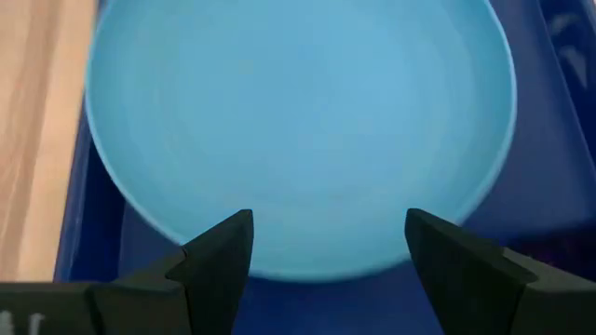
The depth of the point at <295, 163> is one hundred ninety-two millimetres.
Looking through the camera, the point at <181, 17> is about two hundred seven millimetres away.
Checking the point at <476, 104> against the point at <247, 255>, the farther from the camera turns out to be the point at <476, 104>.
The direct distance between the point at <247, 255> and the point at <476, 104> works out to one hundred sixty-nine millimetres.
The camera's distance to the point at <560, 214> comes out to two hundred millimetres.
